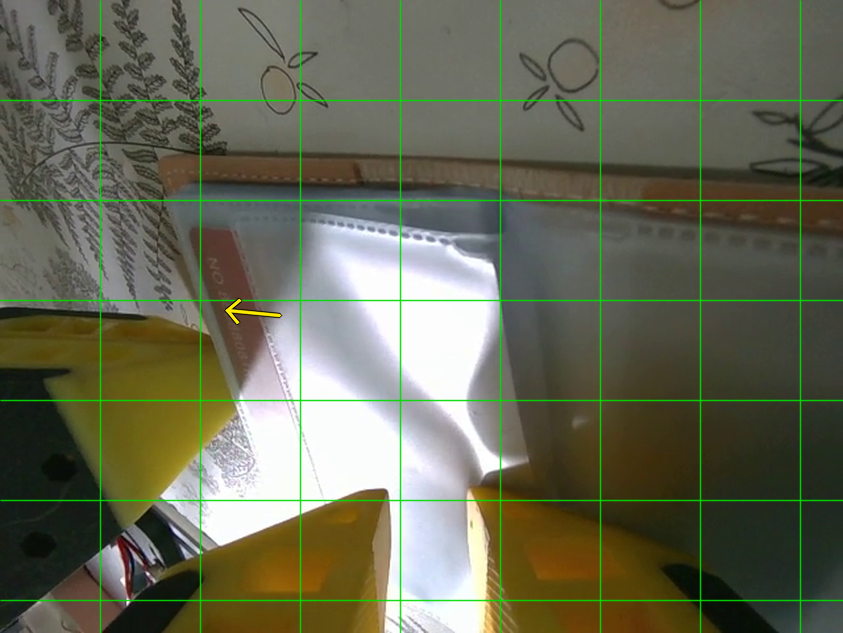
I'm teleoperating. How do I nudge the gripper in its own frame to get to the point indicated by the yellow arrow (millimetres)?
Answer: 44 mm left; 26 mm up; 32 mm forward
